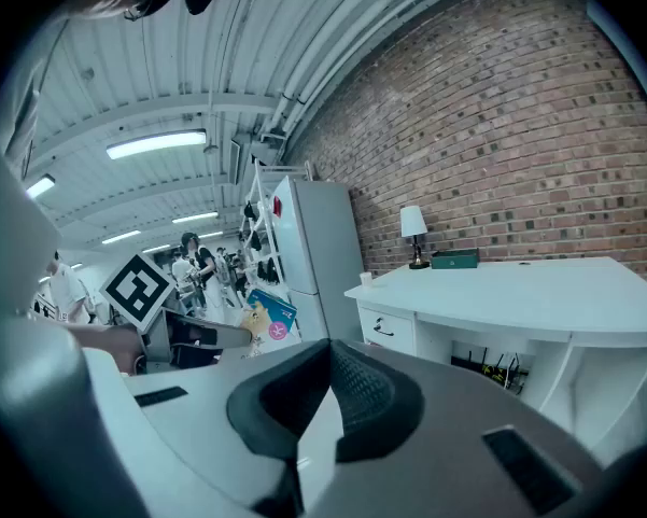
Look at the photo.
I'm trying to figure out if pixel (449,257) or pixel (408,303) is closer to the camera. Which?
Should be pixel (408,303).
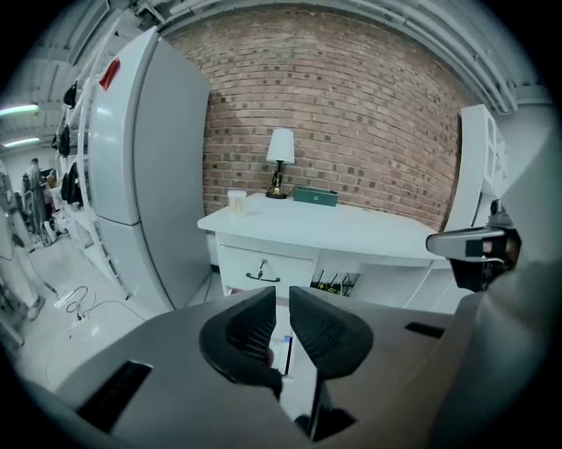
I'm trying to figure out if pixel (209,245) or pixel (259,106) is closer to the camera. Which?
Should be pixel (259,106).
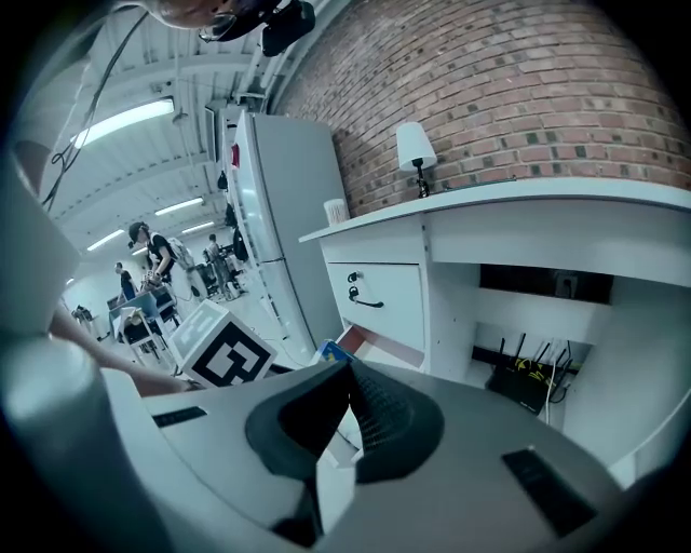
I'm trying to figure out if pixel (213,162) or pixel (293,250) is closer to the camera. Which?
Should be pixel (293,250).
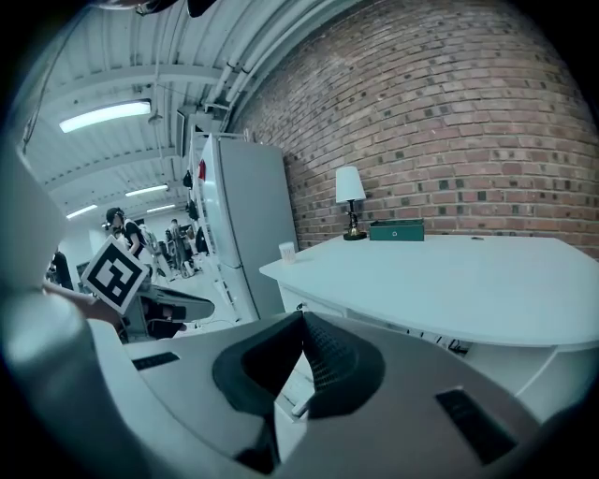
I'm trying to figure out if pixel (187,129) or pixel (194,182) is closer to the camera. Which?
Should be pixel (194,182).
